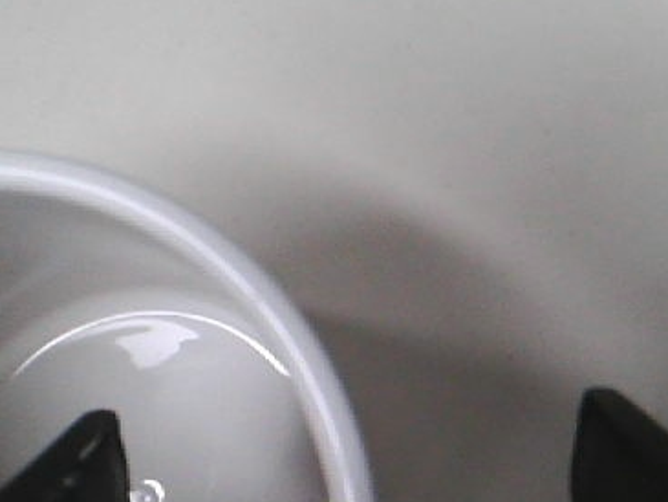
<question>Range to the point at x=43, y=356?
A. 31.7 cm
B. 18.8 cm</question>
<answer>B</answer>
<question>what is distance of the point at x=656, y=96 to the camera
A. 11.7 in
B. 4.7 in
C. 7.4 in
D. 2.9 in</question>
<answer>C</answer>
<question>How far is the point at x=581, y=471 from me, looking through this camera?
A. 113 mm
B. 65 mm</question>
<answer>A</answer>
